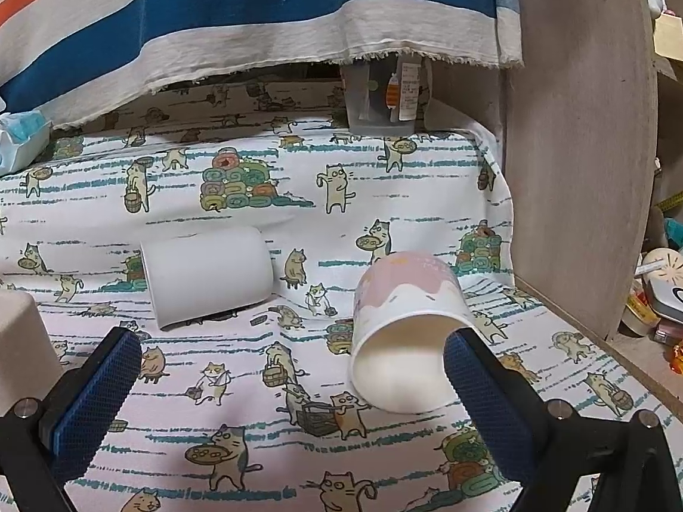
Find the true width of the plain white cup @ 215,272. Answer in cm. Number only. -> 7.1
